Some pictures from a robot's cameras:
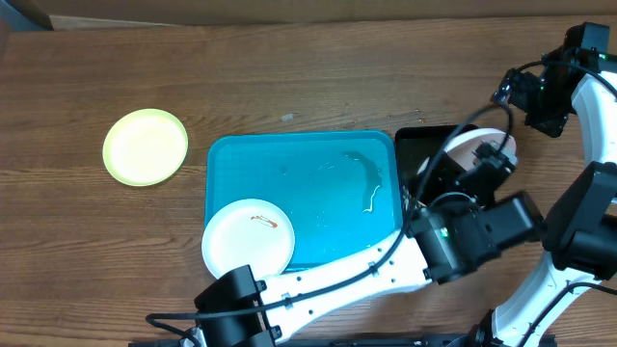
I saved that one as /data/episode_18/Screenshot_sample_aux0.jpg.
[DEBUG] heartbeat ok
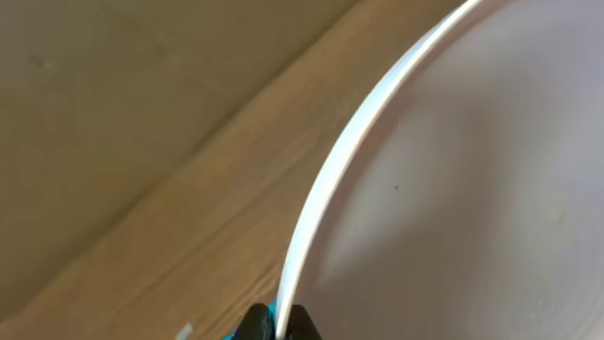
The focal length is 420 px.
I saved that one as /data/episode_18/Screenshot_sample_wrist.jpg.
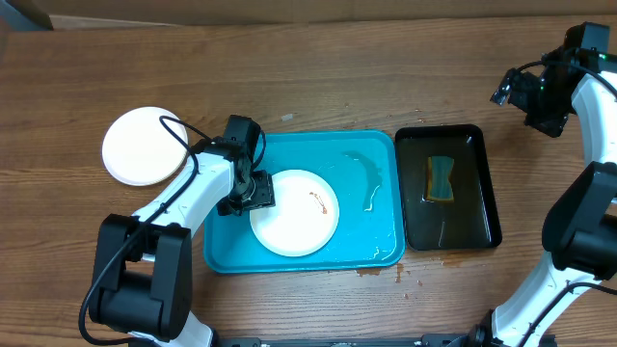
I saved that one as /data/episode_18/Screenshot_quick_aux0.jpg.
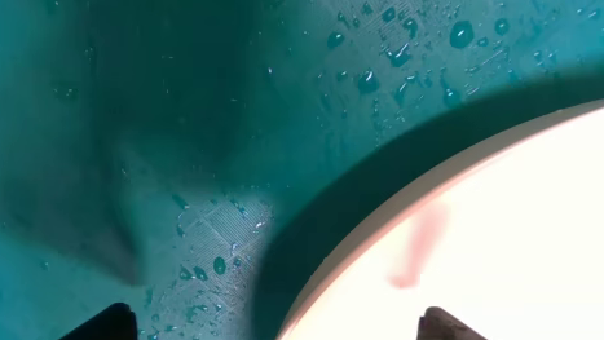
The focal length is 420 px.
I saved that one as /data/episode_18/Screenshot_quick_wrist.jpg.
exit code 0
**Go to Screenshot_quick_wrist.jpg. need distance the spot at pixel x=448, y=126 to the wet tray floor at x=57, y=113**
8.3 centimeters.

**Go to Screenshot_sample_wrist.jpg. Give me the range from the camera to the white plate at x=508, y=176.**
13.1 centimeters.

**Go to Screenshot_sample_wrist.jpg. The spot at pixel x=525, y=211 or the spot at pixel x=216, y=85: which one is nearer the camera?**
The spot at pixel x=525, y=211.

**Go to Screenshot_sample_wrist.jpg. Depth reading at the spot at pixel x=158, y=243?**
56.6 centimeters.

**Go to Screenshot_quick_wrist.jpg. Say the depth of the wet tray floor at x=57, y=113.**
8.5 centimeters.

